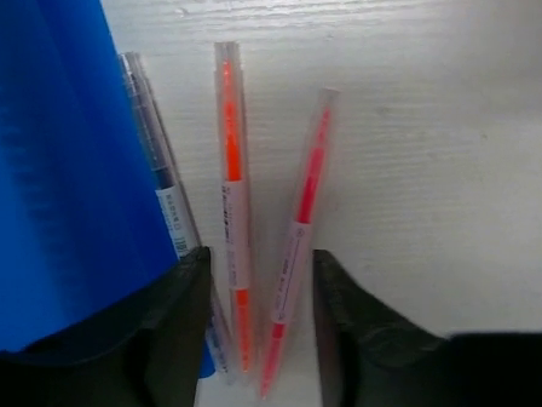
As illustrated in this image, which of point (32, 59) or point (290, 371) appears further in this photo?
point (290, 371)

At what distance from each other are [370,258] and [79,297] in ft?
0.414

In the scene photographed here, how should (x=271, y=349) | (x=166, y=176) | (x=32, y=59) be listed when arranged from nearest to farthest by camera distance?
(x=32, y=59) → (x=166, y=176) → (x=271, y=349)

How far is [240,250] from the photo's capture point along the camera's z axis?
0.205 metres

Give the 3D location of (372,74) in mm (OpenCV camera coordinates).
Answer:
(38, -49, 179)

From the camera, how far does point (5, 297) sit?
0.205 metres

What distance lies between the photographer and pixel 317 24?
17.5cm

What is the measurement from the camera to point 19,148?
0.180 m

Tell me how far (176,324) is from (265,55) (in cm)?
11.6

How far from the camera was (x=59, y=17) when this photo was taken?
0.547 feet

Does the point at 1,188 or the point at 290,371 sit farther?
the point at 290,371

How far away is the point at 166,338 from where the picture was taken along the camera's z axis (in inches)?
3.59

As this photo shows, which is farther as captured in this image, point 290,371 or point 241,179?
point 290,371

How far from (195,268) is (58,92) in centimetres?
9.5

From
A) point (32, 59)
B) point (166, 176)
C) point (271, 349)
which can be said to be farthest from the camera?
point (271, 349)

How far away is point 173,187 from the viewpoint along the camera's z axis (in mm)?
195

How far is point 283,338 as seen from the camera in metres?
0.219

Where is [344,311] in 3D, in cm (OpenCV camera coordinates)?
(1.4, 2.1, 9.2)

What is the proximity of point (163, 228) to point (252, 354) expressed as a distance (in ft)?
0.242

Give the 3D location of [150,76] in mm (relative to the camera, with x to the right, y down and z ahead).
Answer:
(-47, -49, 185)

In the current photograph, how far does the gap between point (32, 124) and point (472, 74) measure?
0.165 meters

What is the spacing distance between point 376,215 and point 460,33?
0.076 metres

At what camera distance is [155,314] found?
9.2cm
